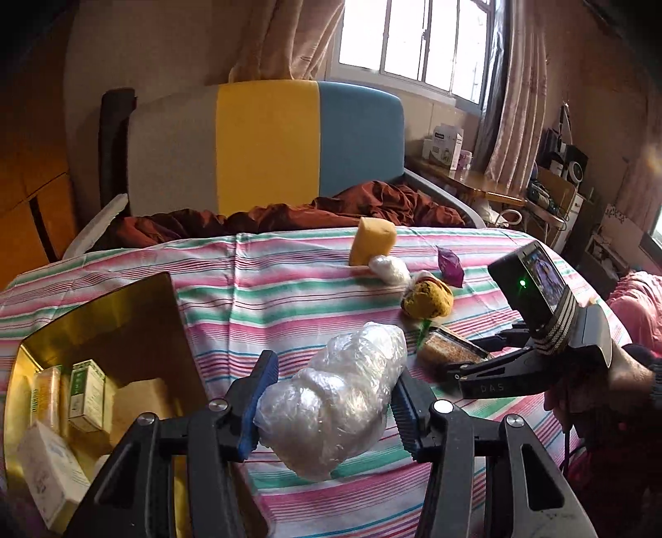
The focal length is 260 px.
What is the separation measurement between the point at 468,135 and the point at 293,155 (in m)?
1.240

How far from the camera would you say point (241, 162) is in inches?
30.72

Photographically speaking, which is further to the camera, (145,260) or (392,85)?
(392,85)

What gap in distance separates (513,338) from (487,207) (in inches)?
41.80

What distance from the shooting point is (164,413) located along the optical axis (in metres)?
0.150

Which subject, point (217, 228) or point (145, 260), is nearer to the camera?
point (145, 260)

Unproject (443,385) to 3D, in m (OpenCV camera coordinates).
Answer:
(0.118, 0.099, 0.232)

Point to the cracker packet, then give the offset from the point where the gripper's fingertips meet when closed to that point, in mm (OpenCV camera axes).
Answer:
[451,352], offset (129, 31, 110)

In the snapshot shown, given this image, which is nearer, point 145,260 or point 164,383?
point 164,383

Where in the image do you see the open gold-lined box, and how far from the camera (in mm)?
(112,323), 231 mm

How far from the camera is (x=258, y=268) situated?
0.359 m

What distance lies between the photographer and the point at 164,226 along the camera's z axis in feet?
1.526

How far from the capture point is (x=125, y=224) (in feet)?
1.308

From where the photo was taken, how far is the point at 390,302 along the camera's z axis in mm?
326

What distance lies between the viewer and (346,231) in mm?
463

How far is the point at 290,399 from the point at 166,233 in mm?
528

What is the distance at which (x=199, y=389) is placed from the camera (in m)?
0.204

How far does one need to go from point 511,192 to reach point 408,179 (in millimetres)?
742

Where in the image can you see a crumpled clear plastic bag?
(335, 402)

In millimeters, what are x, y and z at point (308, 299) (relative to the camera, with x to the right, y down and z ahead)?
(-26, 12, 311)
